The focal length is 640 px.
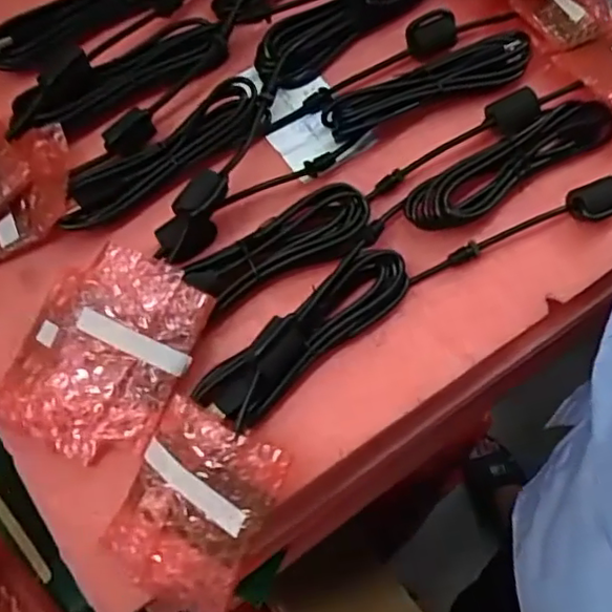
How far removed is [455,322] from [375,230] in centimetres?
7.2

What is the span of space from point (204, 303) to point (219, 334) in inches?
1.35

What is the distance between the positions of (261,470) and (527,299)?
0.623 feet

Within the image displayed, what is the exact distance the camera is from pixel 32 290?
1.250 ft

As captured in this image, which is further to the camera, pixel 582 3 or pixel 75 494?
pixel 582 3

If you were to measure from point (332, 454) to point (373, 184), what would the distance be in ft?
0.56

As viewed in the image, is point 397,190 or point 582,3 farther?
point 582,3

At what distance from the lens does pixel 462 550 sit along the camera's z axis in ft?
3.67

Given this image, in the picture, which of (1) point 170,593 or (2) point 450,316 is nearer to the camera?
(1) point 170,593

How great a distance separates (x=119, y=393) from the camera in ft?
1.10

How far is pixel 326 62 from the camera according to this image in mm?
440

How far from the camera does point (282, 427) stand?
1.136ft

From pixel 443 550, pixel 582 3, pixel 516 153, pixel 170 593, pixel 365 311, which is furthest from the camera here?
pixel 443 550

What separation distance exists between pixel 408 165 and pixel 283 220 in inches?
3.59

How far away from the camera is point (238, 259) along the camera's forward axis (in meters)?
0.37

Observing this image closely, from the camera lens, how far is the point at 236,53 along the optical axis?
0.43m

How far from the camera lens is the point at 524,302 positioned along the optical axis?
0.38 metres

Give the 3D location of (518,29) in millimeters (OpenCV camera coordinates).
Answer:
(146, -191, 437)

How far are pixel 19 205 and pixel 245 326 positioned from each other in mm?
155

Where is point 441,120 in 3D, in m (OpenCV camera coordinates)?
(0.089, -0.123, 0.418)

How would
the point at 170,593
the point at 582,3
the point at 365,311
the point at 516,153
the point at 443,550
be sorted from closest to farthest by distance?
the point at 170,593
the point at 365,311
the point at 516,153
the point at 582,3
the point at 443,550

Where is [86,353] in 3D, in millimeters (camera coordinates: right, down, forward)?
(-116, 25, 337)

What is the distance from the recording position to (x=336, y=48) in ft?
1.44
